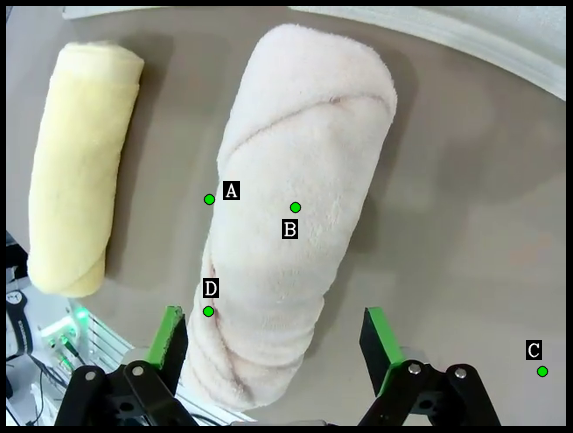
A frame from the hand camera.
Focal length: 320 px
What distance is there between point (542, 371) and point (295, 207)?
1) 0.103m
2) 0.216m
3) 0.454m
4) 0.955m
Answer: 2
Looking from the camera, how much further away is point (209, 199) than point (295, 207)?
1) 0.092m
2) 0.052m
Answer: 1
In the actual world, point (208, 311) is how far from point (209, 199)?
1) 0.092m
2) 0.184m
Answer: 1
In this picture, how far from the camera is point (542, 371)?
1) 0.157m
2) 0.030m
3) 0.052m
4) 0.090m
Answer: 1
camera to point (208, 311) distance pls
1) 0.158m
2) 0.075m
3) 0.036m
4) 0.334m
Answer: 1
